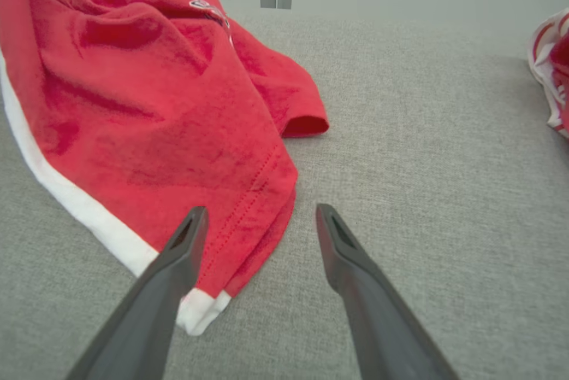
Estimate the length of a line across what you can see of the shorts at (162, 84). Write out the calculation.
Actual size ≈ 14.4 cm
Edge pixels: (52, 194), (230, 18)
Size in pixels = √((230 − 52)² + (194 − 18)²) = 250 px
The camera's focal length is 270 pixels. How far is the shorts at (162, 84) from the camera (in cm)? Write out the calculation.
Depth = focal length × actual size / size in pixels = 270 × 14.4 / 250 = 15.6 cm
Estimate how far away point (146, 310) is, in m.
0.07
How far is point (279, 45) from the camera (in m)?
0.26
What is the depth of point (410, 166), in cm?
15.7
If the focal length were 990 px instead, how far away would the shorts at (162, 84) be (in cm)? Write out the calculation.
Depth = focal length × actual size / size in pixels = 990 × 14.4 / 250 = 57.0 cm
